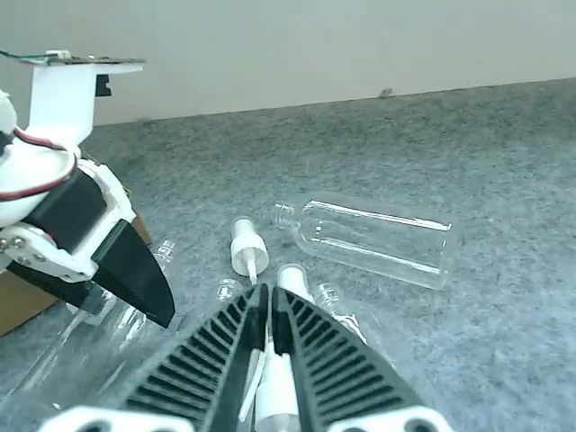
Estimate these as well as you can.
farther from camera: pixel <524, 272> or pixel <373, 155>? That's pixel <373, 155>.
Find the real distance, not the image one, between pixel <524, 272> and pixel <422, 368>. Answer in centimetres. Round it. It comes to 8 cm.
Out of pixel <422, 368> and pixel <488, 169>, which one is the farther away? Pixel <488, 169>, I'd say.
For this image, is the camera closer to pixel <333, 60> or not, when compared with pixel <367, 266>? No
What's the depth of pixel <322, 79> in this frame (centimetres)? Round it. Roughly 41 cm.
